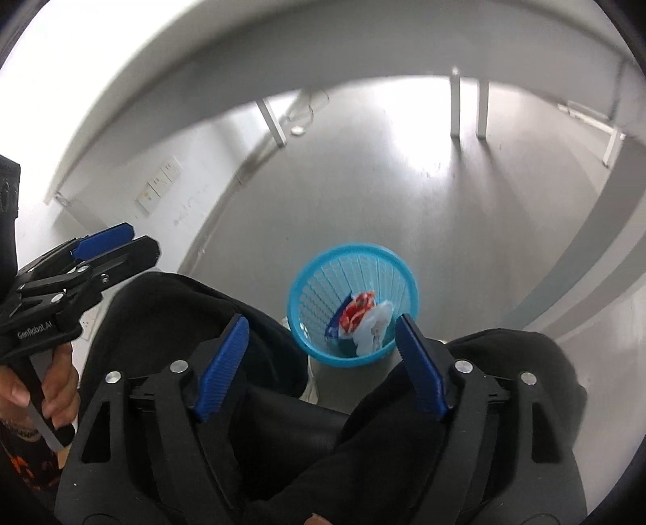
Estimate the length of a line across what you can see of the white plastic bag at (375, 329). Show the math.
True size: about 6.1 cm
Edges: (359, 323), (385, 333)
Size in pixels = sqrt((385 - 359)^2 + (333 - 323)^2) = 28 px
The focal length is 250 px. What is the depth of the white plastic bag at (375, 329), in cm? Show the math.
Depth = focal length * true size / size in pixels = 250 * 6.1 / 28 = 54.5 cm
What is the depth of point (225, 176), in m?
1.14
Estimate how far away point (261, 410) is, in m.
0.23
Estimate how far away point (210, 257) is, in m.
0.99
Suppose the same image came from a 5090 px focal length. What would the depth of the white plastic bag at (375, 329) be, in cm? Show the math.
Depth = focal length * true size / size in pixels = 5090 * 6.1 / 28 = 1108.9 cm
